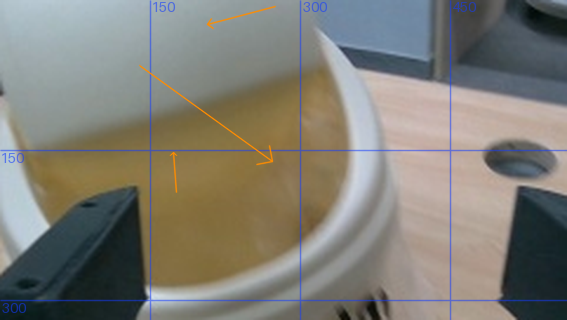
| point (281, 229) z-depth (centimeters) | 24.6 |
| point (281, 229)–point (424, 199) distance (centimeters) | 14.8 |
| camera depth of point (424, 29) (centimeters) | 154.1 |
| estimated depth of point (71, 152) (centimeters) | 14.4 |
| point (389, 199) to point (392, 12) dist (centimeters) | 150.9 |
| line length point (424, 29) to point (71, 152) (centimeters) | 152.7 |
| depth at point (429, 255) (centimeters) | 31.4 |
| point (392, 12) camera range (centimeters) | 156.5 |
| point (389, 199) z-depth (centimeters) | 15.6 |
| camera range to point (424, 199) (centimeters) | 35.6 |
